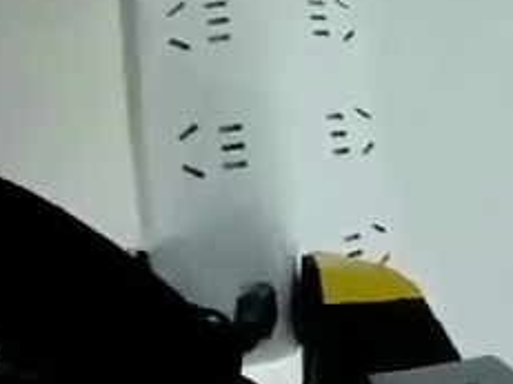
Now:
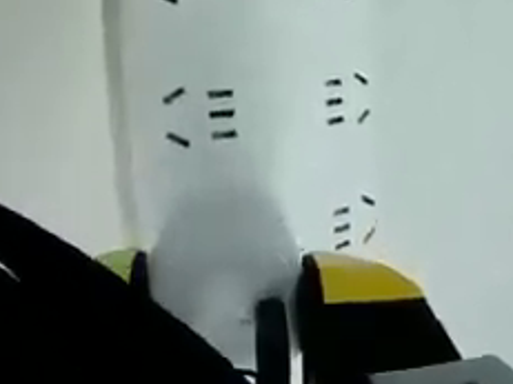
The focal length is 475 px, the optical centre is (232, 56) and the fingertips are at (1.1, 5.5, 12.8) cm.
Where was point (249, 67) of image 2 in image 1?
[256, 104]
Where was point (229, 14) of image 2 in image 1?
[236, 58]
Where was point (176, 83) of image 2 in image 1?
[190, 120]
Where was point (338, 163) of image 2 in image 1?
[346, 191]
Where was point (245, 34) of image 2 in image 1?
[251, 75]
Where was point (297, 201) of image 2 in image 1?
[306, 226]
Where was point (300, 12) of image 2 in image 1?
[301, 54]
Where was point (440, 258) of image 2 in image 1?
[460, 287]
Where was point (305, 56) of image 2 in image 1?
[307, 93]
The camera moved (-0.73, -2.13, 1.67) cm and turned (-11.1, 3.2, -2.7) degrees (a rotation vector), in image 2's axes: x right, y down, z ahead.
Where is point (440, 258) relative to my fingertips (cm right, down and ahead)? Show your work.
Same point in image 1: (460, 287)
Lens distortion: too large to triangulate
Depth by eye ≈ 21.1 cm
Right of the camera ≈ 10.7 cm
Down from the camera ≈ 10.4 cm
Offset = (right, down, depth) - fingertips = (10.7, 10.4, 21.1) - (1.1, 5.5, 12.8) = (9.6, 4.9, 8.3) cm
If I closed now, would that point be between the fingertips? no
